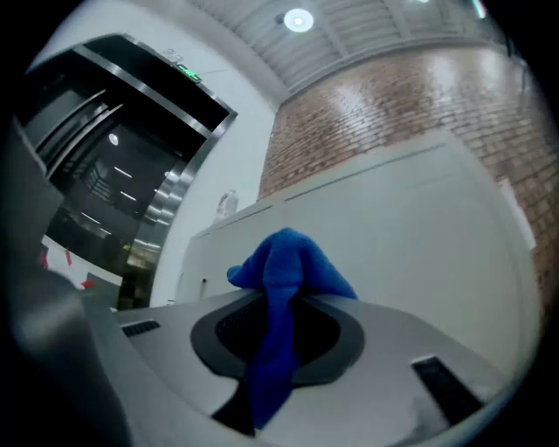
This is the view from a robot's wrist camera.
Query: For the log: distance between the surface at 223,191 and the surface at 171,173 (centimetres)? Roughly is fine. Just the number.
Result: 42
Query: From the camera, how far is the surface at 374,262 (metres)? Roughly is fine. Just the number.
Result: 0.11
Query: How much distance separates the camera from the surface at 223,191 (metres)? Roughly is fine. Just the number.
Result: 0.90
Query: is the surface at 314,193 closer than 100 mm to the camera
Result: no
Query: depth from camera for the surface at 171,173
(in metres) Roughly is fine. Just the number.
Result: 0.77
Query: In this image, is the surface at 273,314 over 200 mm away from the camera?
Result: no
